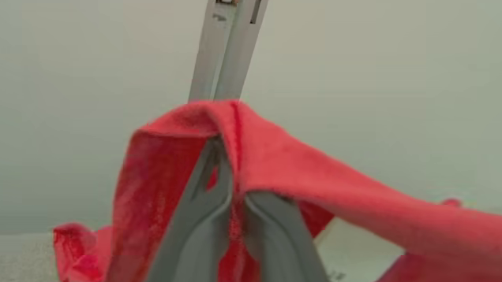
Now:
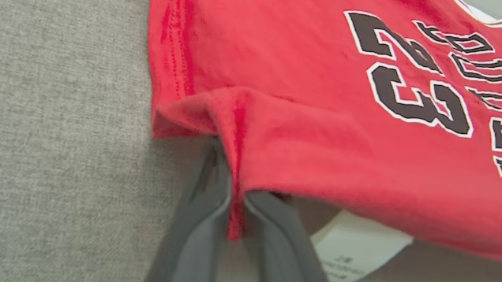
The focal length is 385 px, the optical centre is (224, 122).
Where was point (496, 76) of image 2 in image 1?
out of view
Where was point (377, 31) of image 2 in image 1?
out of view
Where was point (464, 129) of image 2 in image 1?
out of view
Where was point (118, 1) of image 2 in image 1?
out of view
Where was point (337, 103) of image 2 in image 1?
out of view
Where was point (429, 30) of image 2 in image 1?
out of view
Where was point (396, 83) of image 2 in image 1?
out of view
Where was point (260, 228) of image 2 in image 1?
on the gripper
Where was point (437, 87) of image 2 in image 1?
out of view
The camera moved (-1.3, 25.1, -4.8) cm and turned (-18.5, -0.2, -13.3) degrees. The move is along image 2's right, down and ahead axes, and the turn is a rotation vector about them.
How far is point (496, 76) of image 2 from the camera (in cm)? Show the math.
In image 1: out of view, so can't triangulate
Depth ≈ 31.4 cm
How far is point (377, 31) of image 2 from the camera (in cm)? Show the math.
In image 1: out of view, so can't triangulate
Depth ≈ 27.7 cm
